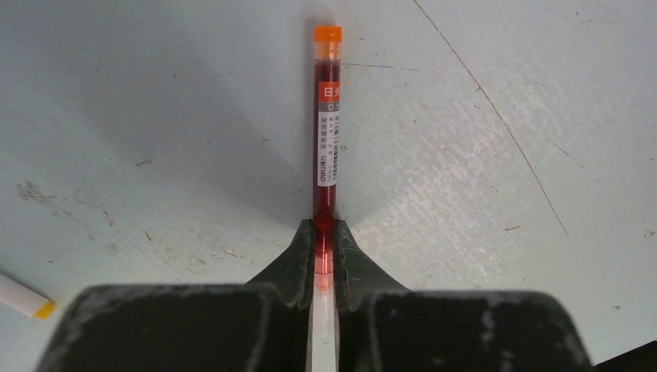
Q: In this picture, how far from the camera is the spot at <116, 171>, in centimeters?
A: It's 14.2 centimeters away.
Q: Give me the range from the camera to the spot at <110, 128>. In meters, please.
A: Maybe 0.134 meters.
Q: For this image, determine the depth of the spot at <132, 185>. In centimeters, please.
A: I'd say 14.5 centimeters.
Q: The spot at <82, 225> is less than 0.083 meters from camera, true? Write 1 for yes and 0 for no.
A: 0
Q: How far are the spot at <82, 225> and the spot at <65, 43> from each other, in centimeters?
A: Straight line: 8.1 centimeters.
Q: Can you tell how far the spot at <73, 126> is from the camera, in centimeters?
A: Looks like 13.4 centimeters.
